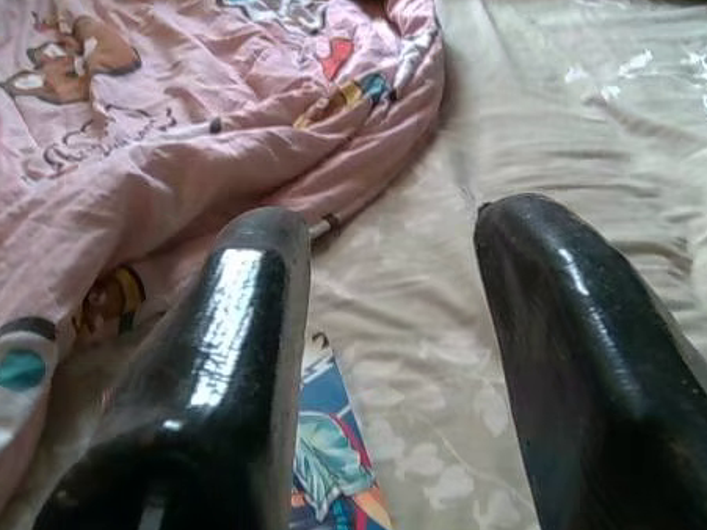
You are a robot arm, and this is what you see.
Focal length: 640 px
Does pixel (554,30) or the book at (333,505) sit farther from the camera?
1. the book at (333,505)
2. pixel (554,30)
2
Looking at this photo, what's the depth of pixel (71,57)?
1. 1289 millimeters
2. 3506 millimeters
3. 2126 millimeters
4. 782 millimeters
4
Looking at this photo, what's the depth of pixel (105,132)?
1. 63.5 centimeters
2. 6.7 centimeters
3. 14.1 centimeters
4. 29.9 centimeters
1
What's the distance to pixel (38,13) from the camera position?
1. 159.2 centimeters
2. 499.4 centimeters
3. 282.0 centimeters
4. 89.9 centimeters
4
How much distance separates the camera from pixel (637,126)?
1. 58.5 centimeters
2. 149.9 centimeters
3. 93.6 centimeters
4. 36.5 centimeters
1
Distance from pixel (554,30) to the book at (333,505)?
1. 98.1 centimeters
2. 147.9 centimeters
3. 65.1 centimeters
3
